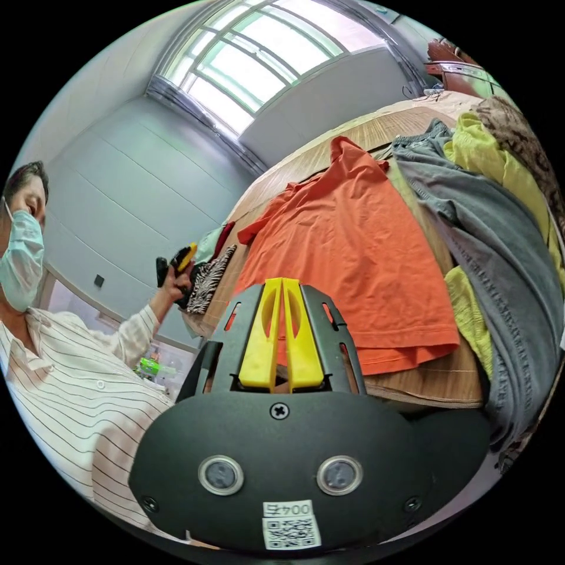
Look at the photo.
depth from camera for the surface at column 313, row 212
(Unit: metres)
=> 0.474 m
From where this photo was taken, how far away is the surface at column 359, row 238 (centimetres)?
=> 31.0 cm
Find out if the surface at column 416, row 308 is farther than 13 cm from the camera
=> Yep
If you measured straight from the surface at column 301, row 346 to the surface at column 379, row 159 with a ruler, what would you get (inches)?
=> 24.8 in
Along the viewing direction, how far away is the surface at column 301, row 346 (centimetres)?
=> 7.3 cm
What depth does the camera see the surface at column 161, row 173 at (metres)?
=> 1.361 m
